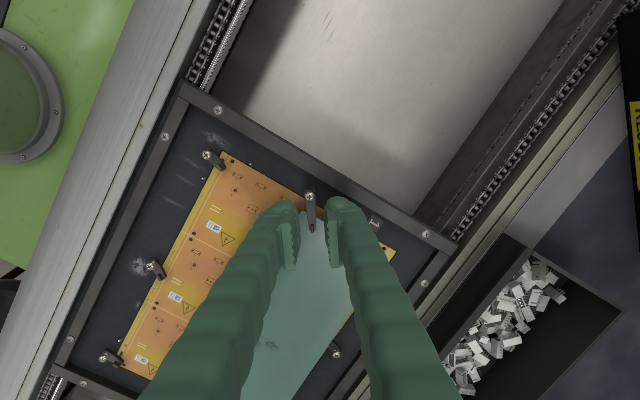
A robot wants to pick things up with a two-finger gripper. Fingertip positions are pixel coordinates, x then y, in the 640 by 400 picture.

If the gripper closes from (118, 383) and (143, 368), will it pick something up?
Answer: No

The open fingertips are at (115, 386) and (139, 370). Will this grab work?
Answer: No

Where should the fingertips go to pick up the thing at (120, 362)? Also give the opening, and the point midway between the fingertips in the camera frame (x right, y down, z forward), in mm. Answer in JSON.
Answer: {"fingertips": [[101, 366], [123, 348]], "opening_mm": 31, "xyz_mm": [-196, 149, 300]}

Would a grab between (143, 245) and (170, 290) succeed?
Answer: Yes

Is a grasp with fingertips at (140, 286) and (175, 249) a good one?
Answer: Yes

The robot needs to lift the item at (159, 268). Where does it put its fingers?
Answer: [[141, 274], [172, 262]]

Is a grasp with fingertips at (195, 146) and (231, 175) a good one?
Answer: Yes

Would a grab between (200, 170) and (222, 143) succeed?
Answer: Yes

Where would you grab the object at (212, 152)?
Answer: [[194, 142], [233, 178]]

